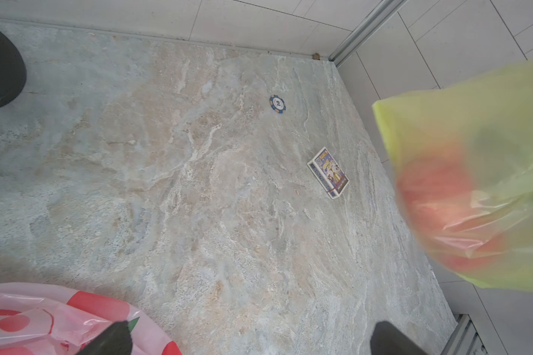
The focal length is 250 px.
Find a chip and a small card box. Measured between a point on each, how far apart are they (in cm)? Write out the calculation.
Chip: at (277, 104), depth ≈ 50.8 cm
Small card box: at (328, 171), depth ≈ 50.3 cm
Difference in the image plane ≈ 16.2 cm
Depth difference = 50.8 - 50.3 = 0.5 cm
Distance = √(difference in the image plane² + depth difference²) = √(16.2² + 0.5²) = 16.2 cm
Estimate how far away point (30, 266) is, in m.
0.244
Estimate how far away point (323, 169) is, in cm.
49.6
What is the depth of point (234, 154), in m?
0.414
